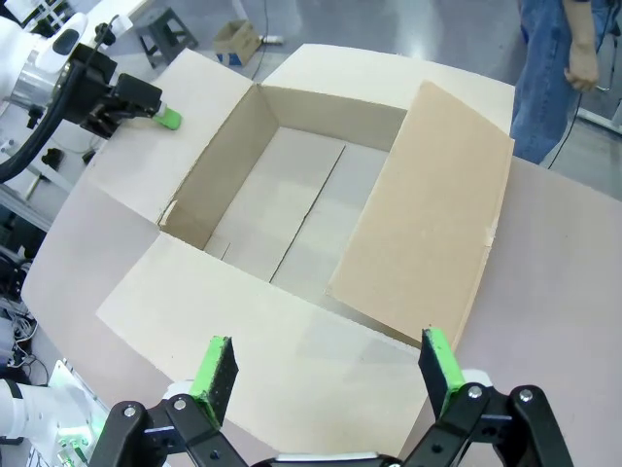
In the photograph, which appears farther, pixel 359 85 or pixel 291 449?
pixel 359 85

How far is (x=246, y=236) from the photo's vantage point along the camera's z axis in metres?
0.51

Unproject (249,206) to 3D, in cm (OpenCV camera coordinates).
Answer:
(-8.5, -5.7, 52.8)

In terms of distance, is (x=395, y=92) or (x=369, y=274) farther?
(x=395, y=92)

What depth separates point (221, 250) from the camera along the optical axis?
0.51m

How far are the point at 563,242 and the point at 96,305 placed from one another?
681 mm

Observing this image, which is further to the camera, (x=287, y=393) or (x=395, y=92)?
(x=395, y=92)

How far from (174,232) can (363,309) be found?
10.95 inches

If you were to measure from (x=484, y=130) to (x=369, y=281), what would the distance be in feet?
0.66

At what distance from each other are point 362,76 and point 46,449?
27.41 inches

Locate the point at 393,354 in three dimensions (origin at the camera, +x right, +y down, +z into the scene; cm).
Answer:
(7.1, 9.0, 27.4)

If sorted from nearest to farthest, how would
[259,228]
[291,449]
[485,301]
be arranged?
[291,449] < [485,301] < [259,228]

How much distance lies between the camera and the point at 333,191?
19.03 inches

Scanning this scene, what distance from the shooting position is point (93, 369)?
45.8cm

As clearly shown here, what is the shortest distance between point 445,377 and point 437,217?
0.21m

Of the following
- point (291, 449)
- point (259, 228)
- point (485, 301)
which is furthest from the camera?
point (259, 228)

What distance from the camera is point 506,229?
0.37 meters

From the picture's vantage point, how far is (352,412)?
10.31 inches

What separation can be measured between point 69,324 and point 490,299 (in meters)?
0.64

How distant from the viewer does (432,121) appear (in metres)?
0.30

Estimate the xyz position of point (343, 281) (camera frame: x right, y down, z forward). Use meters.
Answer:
(0.028, 0.028, 0.261)

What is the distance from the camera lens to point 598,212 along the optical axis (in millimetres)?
330

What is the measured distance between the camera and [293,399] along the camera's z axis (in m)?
0.28
